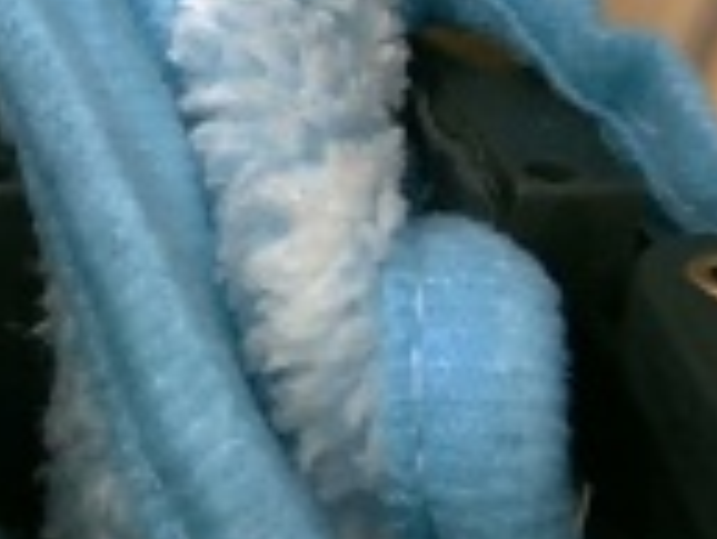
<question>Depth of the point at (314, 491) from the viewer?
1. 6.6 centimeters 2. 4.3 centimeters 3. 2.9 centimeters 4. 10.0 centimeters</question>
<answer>1.</answer>
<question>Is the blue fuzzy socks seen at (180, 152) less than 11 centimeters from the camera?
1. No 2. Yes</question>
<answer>2.</answer>
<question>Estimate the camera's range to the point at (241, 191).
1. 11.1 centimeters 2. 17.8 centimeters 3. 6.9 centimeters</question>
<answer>3.</answer>
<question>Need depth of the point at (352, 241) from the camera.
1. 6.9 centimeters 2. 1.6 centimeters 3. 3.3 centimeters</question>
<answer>1.</answer>
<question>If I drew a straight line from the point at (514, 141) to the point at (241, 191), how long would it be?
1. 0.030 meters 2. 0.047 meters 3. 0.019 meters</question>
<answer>3.</answer>
